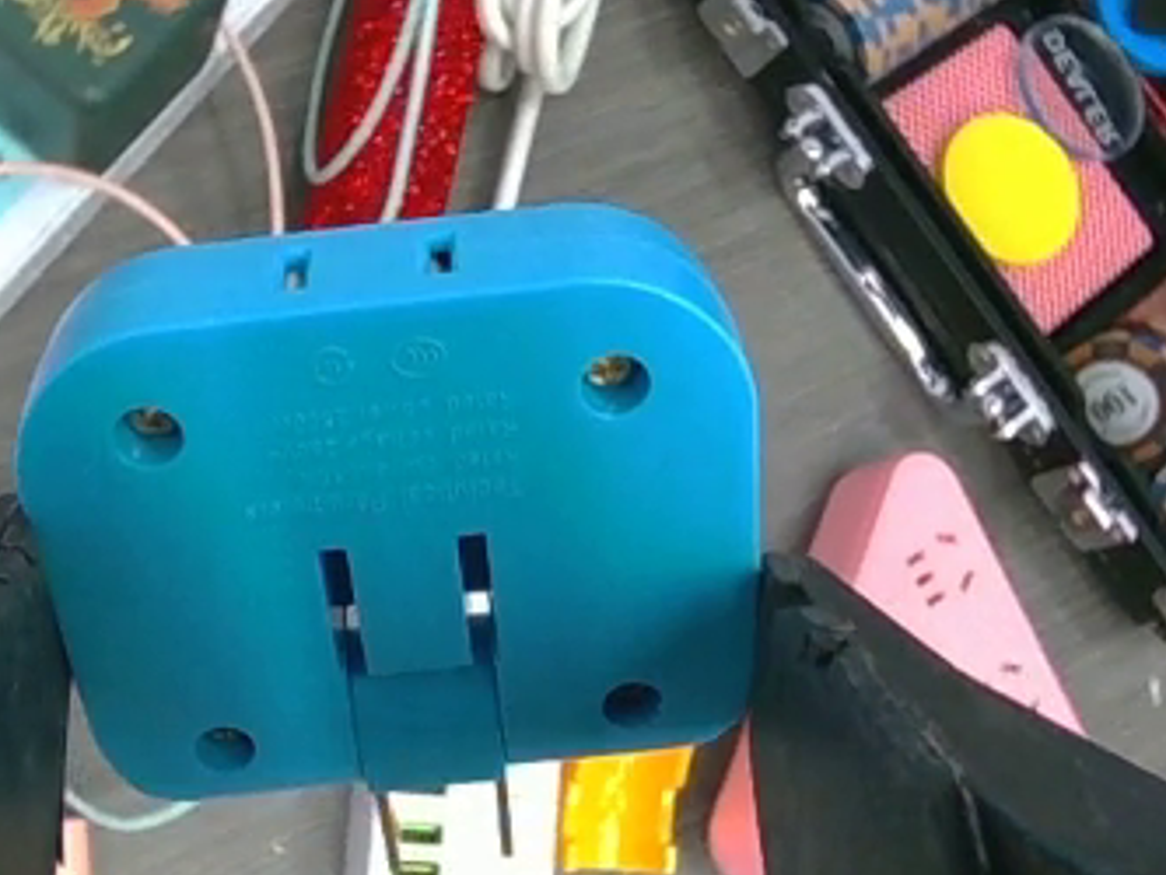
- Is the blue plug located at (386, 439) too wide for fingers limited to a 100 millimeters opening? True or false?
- False
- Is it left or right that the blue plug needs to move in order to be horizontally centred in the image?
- Right
